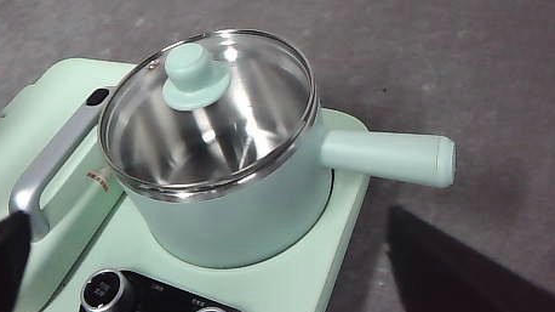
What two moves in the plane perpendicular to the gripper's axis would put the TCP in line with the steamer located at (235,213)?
Right by 0.7 inches, down by 4.8 inches.
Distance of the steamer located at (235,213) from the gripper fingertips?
Roughly 9.0 inches.
